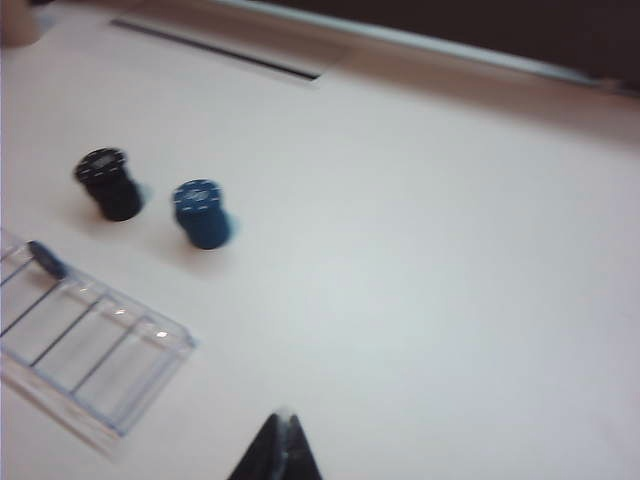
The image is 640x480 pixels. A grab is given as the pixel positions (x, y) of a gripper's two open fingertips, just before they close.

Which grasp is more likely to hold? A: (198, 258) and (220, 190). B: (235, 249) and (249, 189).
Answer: A

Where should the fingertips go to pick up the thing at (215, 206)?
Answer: [[166, 234], [239, 211]]

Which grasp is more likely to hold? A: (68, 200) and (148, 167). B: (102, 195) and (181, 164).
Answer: A

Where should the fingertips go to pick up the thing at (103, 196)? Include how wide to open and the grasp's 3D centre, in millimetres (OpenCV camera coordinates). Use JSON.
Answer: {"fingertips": [[75, 204], [148, 175]], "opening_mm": 66, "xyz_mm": [-192, -44, 413]}

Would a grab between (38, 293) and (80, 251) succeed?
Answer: Yes

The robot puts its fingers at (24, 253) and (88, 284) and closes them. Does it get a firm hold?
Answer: Yes

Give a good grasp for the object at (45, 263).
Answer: [[39, 283], [68, 256]]

